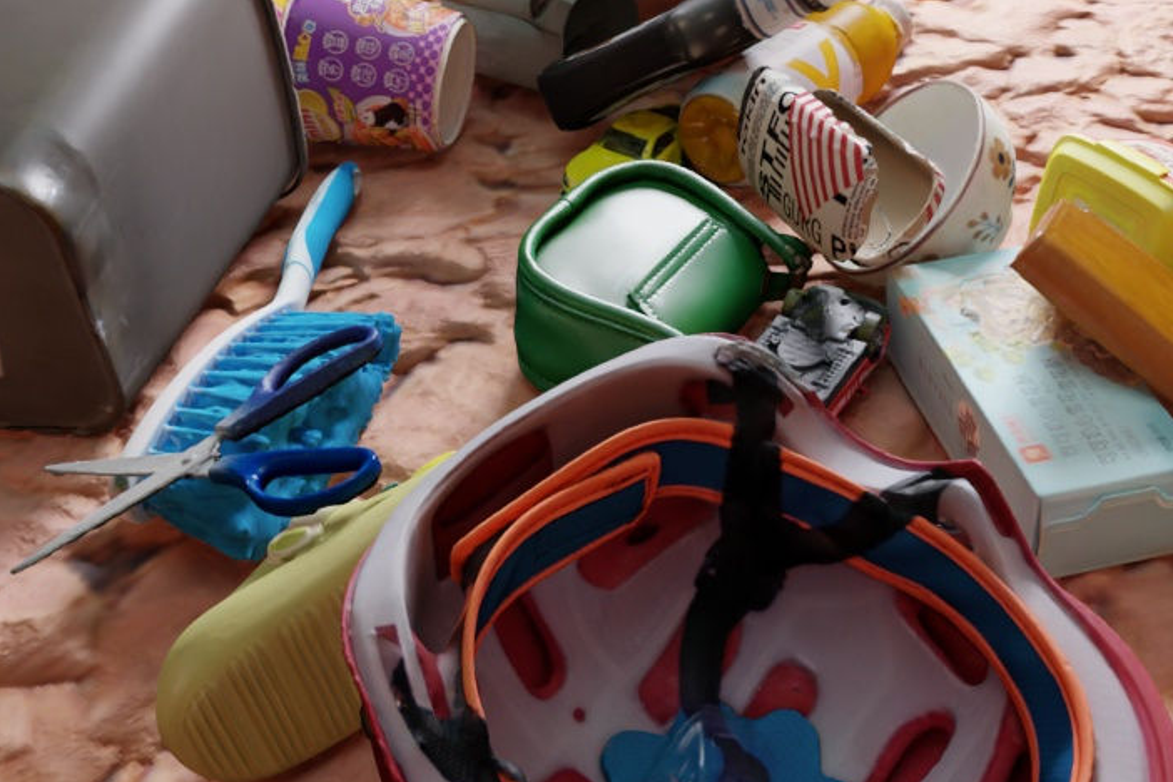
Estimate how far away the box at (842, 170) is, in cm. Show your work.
Opposite edges: (747, 83), (929, 225)
Physical size across the view ≈ 11.7 cm
Size in the image = √((929 - 747)² + (225 - 83)²) = 231 px
Focal length ≈ 1530 px
Distance from the camera = focal length × physical size / size in the image = 1530 × 11.7 / 231 = 77.5 cm
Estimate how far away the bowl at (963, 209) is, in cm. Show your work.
Opposite edges: (927, 80), (927, 259)
Physical size across the view ≈ 9.2 cm
Size in the image = 259 - 80 = 179 px
Distance from the camera = focal length × physical size / size in the image = 1530 × 9.2 / 179 = 78.6 cm
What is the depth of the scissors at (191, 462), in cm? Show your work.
Opposite edges: (13, 572), (385, 336)
Physical size across the view ≈ 17.5 cm
Size in the image = √((385 - 13)² + (572 - 336)²) = 441 px
Distance from the camera = focal length × physical size / size in the image = 1530 × 17.5 / 441 = 60.7 cm
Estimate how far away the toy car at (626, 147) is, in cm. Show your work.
Opposite edges: (562, 182), (683, 150)
Physical size across the view ≈ 7.3 cm
Size in the image = √((683 - 562)² + (182 - 150)²) = 125 px
Distance from the camera = focal length × physical size / size in the image = 1530 × 7.3 / 125 = 89.4 cm
